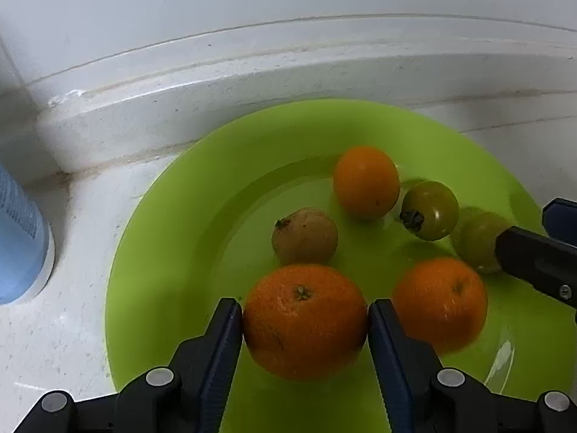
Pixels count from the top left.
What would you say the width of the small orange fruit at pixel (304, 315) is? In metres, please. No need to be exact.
It measures about 0.04 metres.

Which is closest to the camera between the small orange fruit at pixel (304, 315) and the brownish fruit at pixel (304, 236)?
The small orange fruit.

